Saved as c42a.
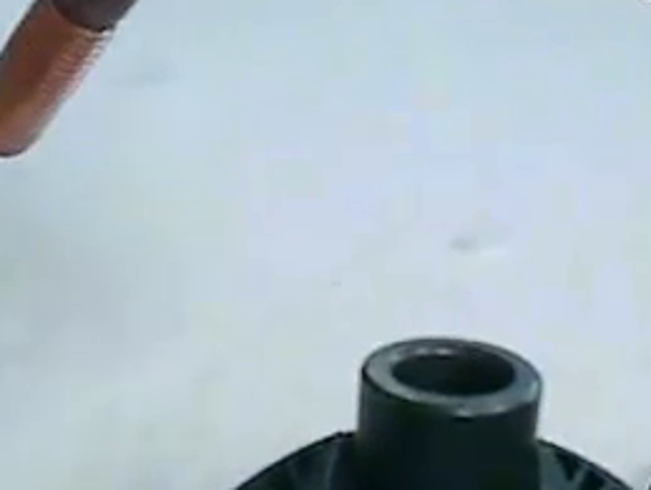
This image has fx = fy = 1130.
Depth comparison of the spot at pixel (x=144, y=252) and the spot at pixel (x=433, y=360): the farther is the spot at pixel (x=144, y=252).
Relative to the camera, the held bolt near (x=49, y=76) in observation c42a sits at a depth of 15.1 cm.
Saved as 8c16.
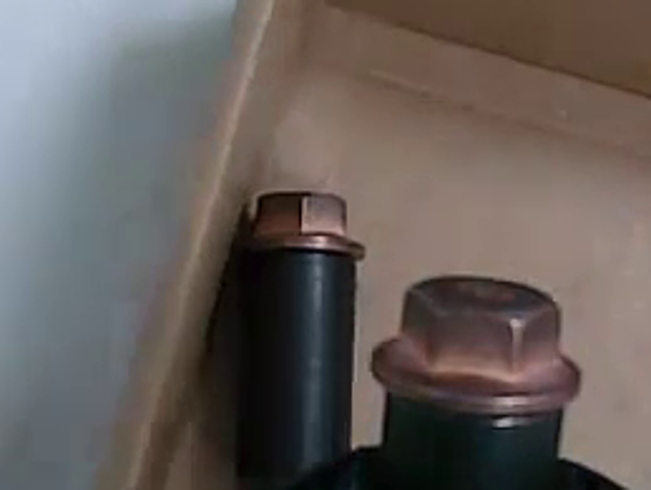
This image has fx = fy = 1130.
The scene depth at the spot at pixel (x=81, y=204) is 19.2 cm.
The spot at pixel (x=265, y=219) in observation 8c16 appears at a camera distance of 17.3 cm.
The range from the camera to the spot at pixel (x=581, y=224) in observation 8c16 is 19.5 cm.
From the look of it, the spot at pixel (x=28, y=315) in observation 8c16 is 18.8 cm from the camera.
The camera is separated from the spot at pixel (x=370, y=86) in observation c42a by 44.1 cm.
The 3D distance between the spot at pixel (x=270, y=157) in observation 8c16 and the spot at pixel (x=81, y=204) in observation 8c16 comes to 3.1 cm.
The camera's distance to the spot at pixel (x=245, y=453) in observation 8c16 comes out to 17.1 cm.
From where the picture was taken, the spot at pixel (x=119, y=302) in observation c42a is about 33.7 cm away.
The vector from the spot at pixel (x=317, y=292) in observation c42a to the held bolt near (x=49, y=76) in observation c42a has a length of 19.9 cm.
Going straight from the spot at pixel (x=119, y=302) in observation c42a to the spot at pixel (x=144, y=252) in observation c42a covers 2.4 cm.
